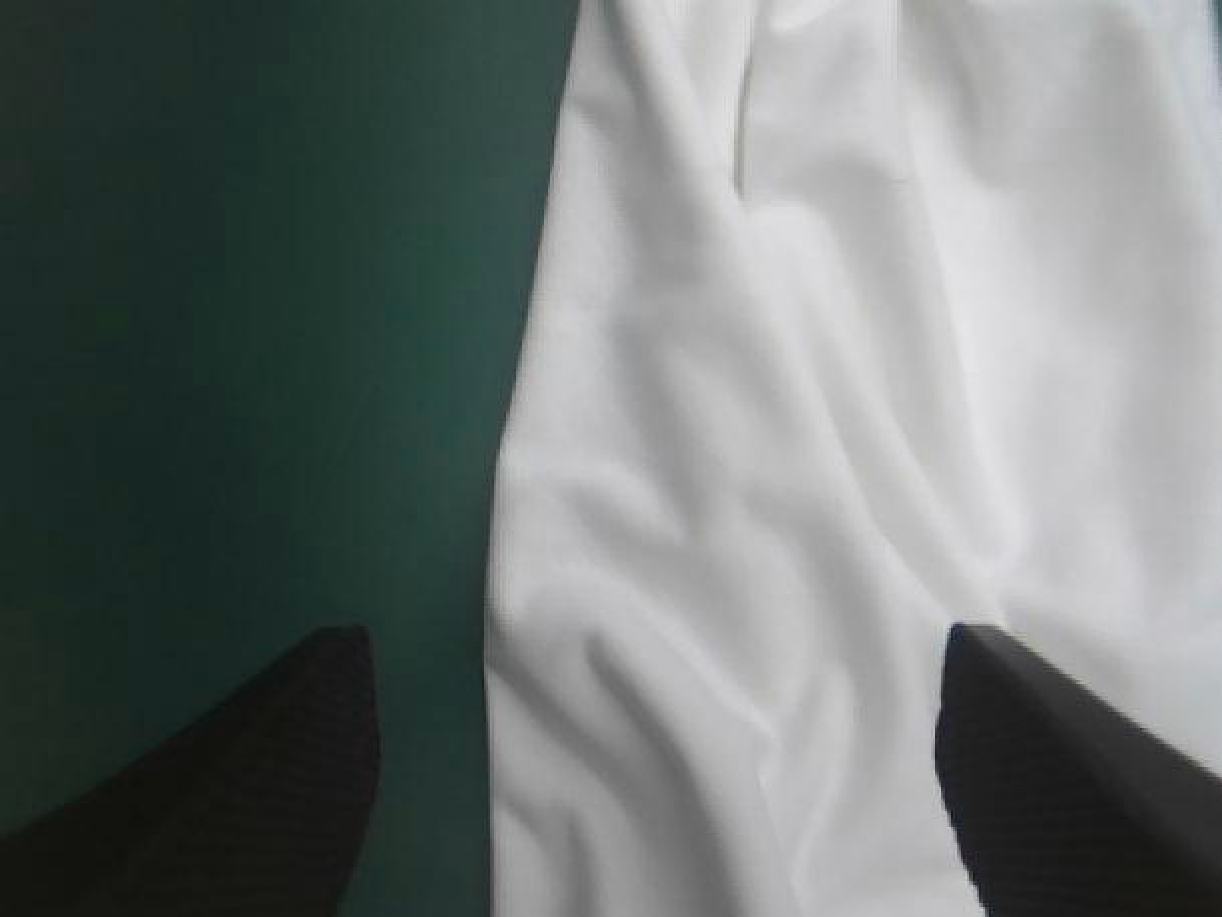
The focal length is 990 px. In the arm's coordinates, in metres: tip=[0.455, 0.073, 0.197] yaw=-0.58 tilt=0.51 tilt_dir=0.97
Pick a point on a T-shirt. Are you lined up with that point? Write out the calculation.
T-shirt: at (843, 402)
Spot straight below the gripper: (637, 639)
Error right in the image ≈ 0.049 m
Error up in the image ≈ 0.057 m
Image right, in the arm's axes = (cos(yaw), sin(yaw)) = (cos(-0.58), sin(-0.58)) = (0.836, -0.548)
Image up, in the arm's axes = (-sin(yaw), cos(yaw)) = (0.548, 0.836)
Move = error right × image right + error up × image up = 0.049 × (0.836, -0.548) + 0.057 × (0.548, 0.836) = (0.072, 0.021) m
Target = tip + move = (0.455, 0.073) + (0.072, 0.021) = (0.527, 0.094) m
Distance to move = √(0.072² + 0.021²) = 0.075 m
Lined up (within 0.02 m)? 0.075 ≥ 0.02, so no
